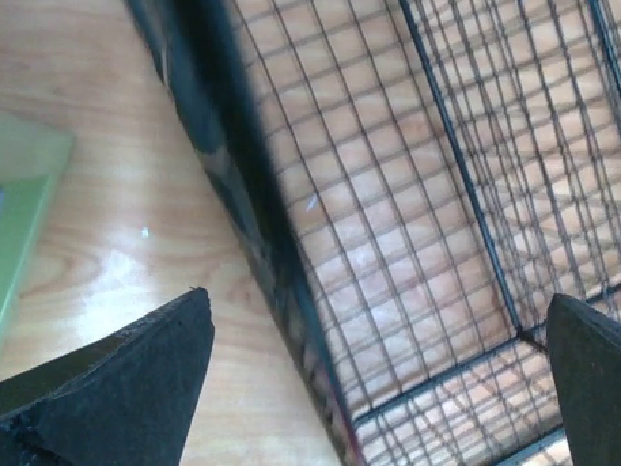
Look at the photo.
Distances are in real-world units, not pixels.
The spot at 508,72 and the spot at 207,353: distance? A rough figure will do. 18 cm
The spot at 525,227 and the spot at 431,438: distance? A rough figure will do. 11 cm
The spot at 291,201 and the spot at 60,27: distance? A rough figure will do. 10 cm
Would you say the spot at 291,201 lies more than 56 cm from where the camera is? no
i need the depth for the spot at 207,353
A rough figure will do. 15 cm
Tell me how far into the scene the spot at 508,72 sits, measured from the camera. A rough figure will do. 25 cm
